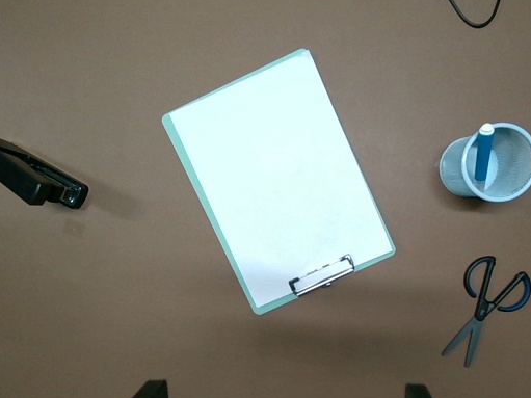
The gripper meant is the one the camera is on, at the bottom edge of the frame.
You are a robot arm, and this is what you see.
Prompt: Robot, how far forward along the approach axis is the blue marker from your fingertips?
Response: 12.5 in.

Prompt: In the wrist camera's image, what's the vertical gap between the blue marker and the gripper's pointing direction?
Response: 5.3 in up.

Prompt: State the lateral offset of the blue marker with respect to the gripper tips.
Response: 8.2 in to the right.

